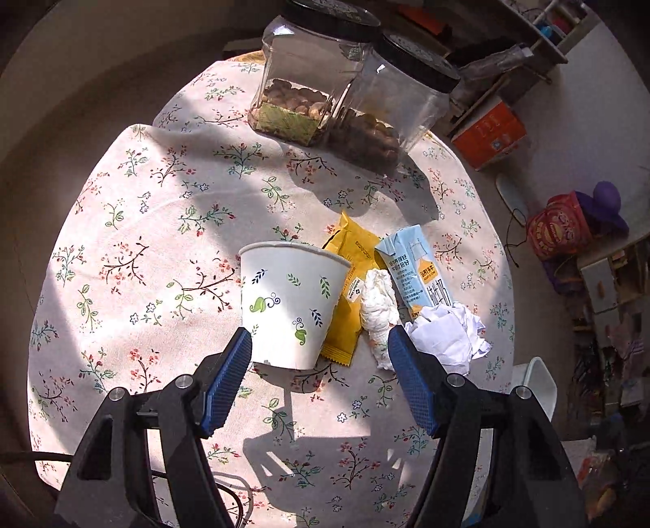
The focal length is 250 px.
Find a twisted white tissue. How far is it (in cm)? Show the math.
Position in the image: (378, 313)
Edge pixels: (361, 324), (399, 316)
Apparent size = sqrt((399 - 361)**2 + (324 - 316)**2) = 39 px
Physical size ~ 3.4 cm
Distance = focal length * physical size / apparent size = 250 * 3.4 / 39 = 21.8 cm
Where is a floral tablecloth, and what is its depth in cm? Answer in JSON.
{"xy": [163, 228], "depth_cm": 19.6}
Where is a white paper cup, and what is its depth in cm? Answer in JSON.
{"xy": [291, 303], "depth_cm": 15.9}
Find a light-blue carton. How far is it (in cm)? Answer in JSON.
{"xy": [419, 270], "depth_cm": 22.0}
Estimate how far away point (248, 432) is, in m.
0.17
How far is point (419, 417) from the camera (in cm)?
7.1
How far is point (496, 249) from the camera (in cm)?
34.4
